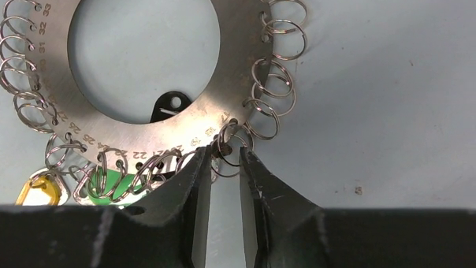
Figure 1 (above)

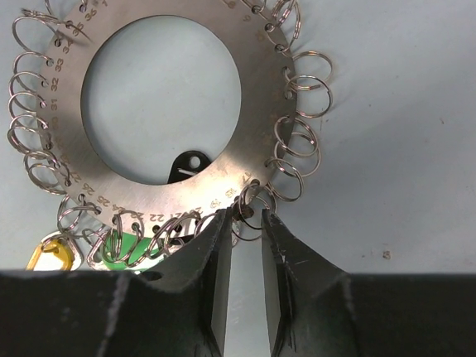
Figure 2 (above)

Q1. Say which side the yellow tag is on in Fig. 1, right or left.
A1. Left

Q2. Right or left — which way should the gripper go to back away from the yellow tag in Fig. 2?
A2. Right

